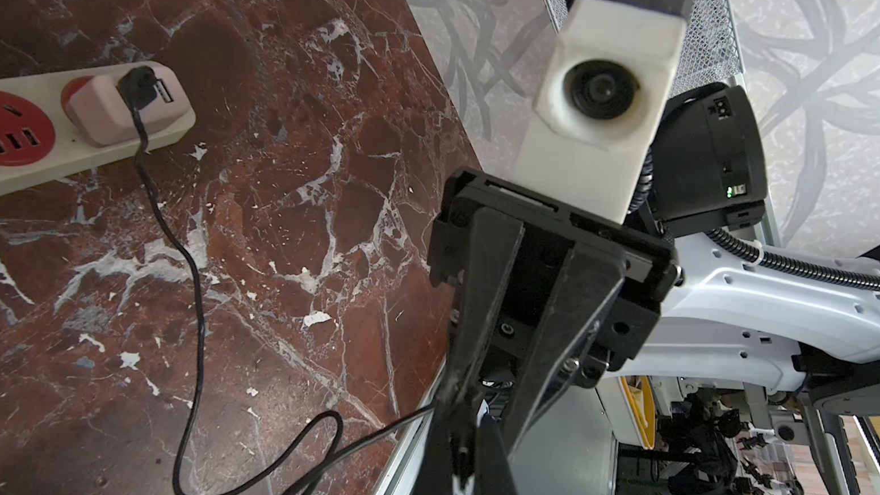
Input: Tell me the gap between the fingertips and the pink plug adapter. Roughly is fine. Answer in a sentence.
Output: The gap from the gripper tips to the pink plug adapter is around 0.24 m.
